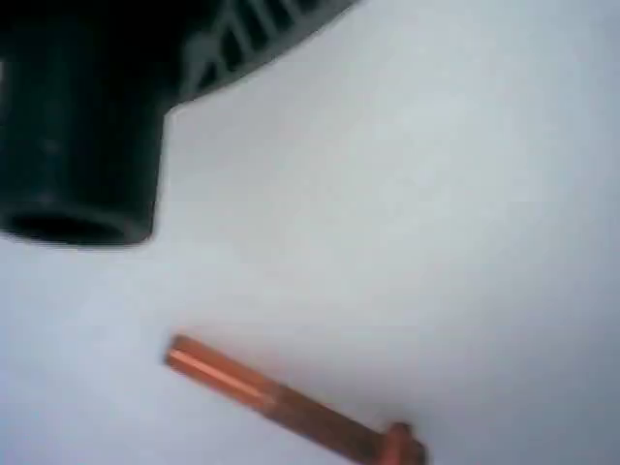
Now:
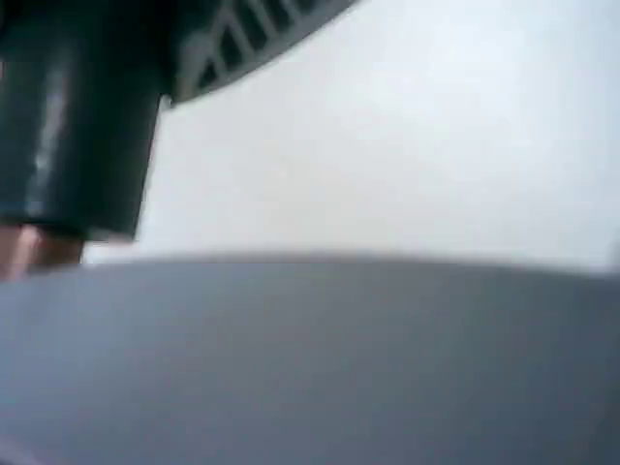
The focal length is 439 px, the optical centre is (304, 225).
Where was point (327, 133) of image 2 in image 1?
[383, 174]
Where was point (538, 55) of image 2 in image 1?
[598, 71]
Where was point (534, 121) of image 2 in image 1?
[598, 134]
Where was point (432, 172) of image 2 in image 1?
[494, 198]
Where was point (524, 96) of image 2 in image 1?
[587, 111]
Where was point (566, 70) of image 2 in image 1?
out of view
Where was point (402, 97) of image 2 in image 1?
[459, 129]
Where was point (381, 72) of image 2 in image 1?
[436, 108]
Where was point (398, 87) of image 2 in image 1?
[455, 120]
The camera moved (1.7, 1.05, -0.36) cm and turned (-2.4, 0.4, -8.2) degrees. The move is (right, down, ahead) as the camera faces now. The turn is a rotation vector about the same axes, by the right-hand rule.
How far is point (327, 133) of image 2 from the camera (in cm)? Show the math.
Same point in image 1: (383, 174)
Lens distortion: small
Without the rotation = (383, 174) rotated by (2.4, -0.4, 8.2) degrees = (388, 167)
Disparity in x = 388 - 327 = 61 px
Pixels from centre = 388 - 304 = 84 px
Depth = (focal length × move right - pixels from centre × move ahead) / disparity = (439 × 1.7 - 84 × (-0.36)) / 61 = (746.3 - (-30.24)) / 61 = 776.54 / 61 = 12.7 cm
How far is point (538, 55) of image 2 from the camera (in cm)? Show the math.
Same point in image 1: (598, 71)
Lens distortion: small
Without the rotation = (598, 71) rotated by (2.4, -0.4, 8.2) degrees = (618, 95)
Disparity in x = 618 - 538 = 80 px
Pixels from centre = 618 - 304 = 314 px
Depth = (focal length × move right - pixels from centre × move ahead) / disparity = (439 × 1.7 - 314 × (-0.36)) / 80 = (746.3 - (-113.04)) / 80 = 859.34 / 80 = 10.7 cm
